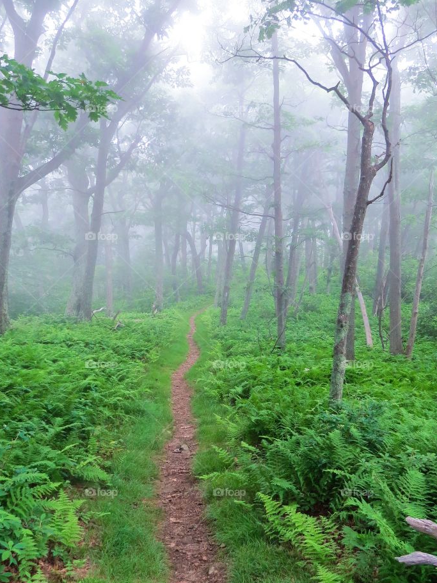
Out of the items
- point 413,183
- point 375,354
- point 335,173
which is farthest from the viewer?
point 335,173

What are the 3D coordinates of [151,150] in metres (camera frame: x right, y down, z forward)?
(-4.44, -9.22, 27.27)

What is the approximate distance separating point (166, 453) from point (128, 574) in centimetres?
316

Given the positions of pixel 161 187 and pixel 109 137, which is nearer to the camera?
pixel 109 137

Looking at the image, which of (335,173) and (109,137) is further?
(335,173)

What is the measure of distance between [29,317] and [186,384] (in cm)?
1243

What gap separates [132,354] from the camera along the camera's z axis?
1236 centimetres

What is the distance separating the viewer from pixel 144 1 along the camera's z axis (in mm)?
21231

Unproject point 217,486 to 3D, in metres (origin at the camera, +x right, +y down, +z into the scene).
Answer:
(-0.01, 2.75, 5.40)

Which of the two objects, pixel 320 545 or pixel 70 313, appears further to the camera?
pixel 70 313

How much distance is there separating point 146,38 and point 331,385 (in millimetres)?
20002

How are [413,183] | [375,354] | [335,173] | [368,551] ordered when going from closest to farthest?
[368,551] < [375,354] < [413,183] < [335,173]

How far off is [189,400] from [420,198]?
74.5 feet

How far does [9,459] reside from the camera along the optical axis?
4.35m

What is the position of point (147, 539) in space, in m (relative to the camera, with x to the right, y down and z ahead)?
(-0.82, 2.85, 4.33)

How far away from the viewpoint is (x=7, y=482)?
3818 mm

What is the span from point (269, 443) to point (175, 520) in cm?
184

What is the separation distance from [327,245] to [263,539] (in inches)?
1195

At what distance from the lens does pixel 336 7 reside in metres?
7.65

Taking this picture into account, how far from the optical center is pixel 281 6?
25.2 feet

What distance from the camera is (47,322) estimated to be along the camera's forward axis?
1846cm

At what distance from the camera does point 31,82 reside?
5148mm

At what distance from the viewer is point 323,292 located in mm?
31054
